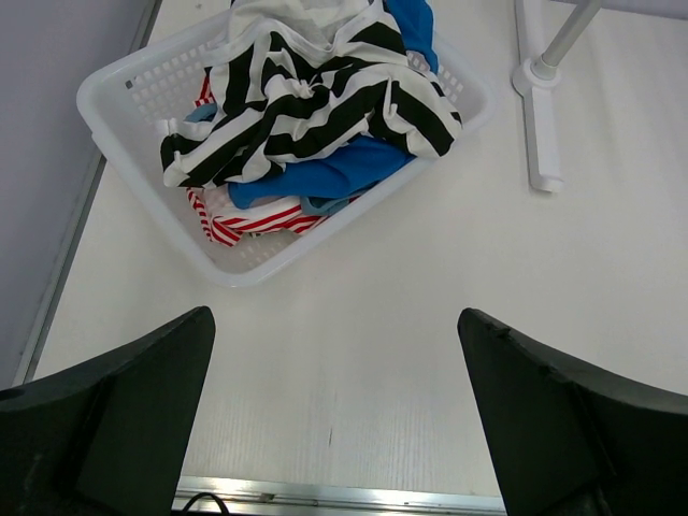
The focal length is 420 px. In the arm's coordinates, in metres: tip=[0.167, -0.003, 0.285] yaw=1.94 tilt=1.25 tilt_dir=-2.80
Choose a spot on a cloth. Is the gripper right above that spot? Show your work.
Cloth: pixel (297, 99)
Going straight down, the gripper lands at: (315, 387)
Error right in the picture ≈ -0.027 m
Error up in the picture ≈ 0.207 m
Picture right, in the arm's axes = (cos(yaw), sin(yaw)) = (cos(1.94), sin(1.94)) = (-0.361, 0.933)
Picture up, in the arm's axes = (-sin(yaw), cos(yaw)) = (-0.933, -0.361)
Move = error right × picture right + error up × picture up = -0.027 × (-0.361, 0.933) + 0.207 × (-0.933, -0.361) = (-0.183, -0.100) m
New position = tip + move = (0.167, -0.003) + (-0.183, -0.100) = (-0.016, -0.103) m
Length of the move = √((-0.183)² + (-0.100)²) = 0.209 m
Lined up (within 0.02 m)? 0.209 ≥ 0.02, so no
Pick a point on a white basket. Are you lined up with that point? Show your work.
White basket: pixel (152, 85)
Going straight down, the gripper lands at: (315, 387)
Error right in the picture ≈ -0.177 m
Error up in the picture ≈ 0.282 m
Picture right, in the arm's axes = (cos(yaw), sin(yaw)) = (cos(1.94), sin(1.94)) = (-0.361, 0.933)
Picture up, in the arm's axes = (-sin(yaw), cos(yaw)) = (-0.933, -0.361)
Move = error right × picture right + error up × picture up = -0.177 × (-0.361, 0.933) + 0.282 × (-0.933, -0.361) = (-0.199, -0.267) m
New position = tip + move = (0.167, -0.003) + (-0.199, -0.267) = (-0.032, -0.270) m
Length of the move = √((-0.199)² + (-0.267)²) = 0.333 m
Lined up (within 0.02 m)? 0.333 ≥ 0.02, so no
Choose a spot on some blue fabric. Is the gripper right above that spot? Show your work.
Blue fabric: pixel (367, 161)
Going straight down, the gripper lands at: (315, 387)
Error right in the picture ≈ 0.035 m
Error up in the picture ≈ 0.183 m
Picture right, in the arm's axes = (cos(yaw), sin(yaw)) = (cos(1.94), sin(1.94)) = (-0.361, 0.933)
Picture up, in the arm's axes = (-sin(yaw), cos(yaw)) = (-0.933, -0.361)
Move = error right × picture right + error up × picture up = 0.035 × (-0.361, 0.933) + 0.183 × (-0.933, -0.361) = (-0.183, -0.033) m
New position = tip + move = (0.167, -0.003) + (-0.183, -0.033) = (-0.016, -0.036) m
Length of the move = √((-0.183)² + (-0.033)²) = 0.186 m
Lined up (within 0.02 m)? 0.186 ≥ 0.02, so no
